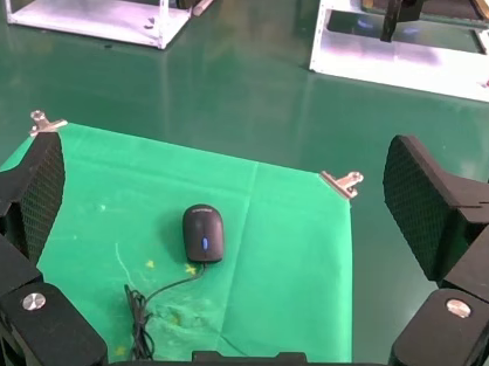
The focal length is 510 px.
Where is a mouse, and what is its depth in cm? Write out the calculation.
Pixel: (202, 234)
Endpoints: (203, 205), (203, 263)
Size in the image = 263 − 205 = 58 px
Actual size ≈ 8.6 cm
Distance = focal length × actual size / size in the image = 510 × 8.6 / 58 = 75.6 cm
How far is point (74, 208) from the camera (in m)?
0.802
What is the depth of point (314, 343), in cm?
63.3
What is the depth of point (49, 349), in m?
0.077
